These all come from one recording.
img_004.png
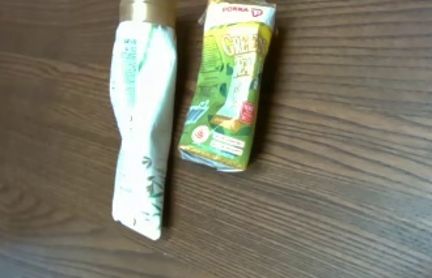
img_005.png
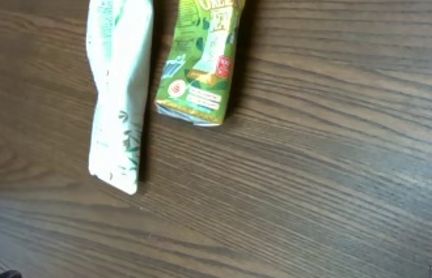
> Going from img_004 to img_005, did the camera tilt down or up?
down
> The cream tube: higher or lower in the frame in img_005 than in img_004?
higher
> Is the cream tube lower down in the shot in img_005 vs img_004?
no
